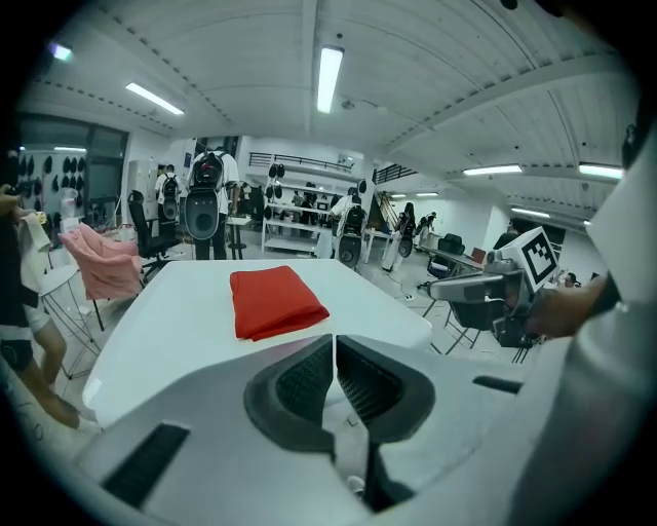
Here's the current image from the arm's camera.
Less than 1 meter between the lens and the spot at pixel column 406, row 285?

no

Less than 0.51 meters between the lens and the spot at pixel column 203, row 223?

no

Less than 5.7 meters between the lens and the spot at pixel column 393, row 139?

yes

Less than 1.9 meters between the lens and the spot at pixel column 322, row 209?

no

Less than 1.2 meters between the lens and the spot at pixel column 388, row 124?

no

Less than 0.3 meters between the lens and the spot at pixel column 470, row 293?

yes

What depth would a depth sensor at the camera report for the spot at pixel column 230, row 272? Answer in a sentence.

That's 0.52 meters.

